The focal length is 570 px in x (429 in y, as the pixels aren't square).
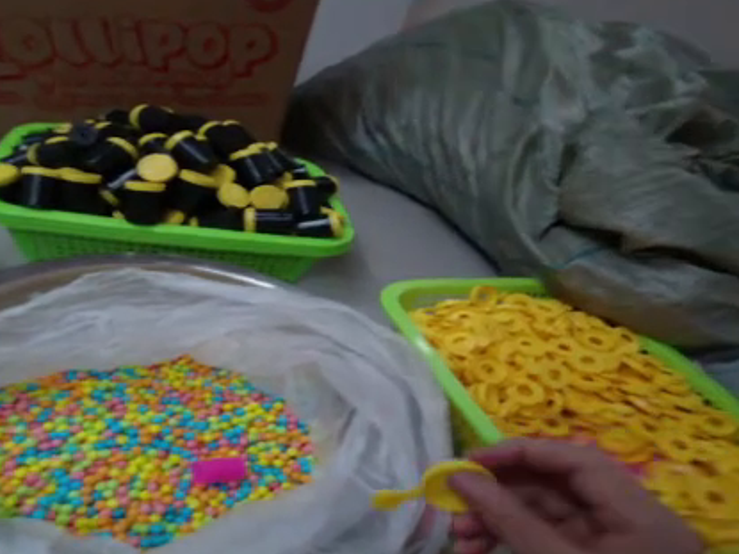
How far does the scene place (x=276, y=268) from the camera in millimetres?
569

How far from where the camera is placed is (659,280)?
1.799ft

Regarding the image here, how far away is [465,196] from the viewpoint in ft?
2.521

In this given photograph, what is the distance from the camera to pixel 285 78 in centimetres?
74.0

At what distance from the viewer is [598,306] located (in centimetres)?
57.4

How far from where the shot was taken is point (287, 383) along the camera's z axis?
0.382 meters

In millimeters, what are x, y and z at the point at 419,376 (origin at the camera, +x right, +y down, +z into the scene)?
(29, 84, 363)

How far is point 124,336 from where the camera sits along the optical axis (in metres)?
0.323

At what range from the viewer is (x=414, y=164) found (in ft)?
2.874

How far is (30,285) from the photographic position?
1.248 ft
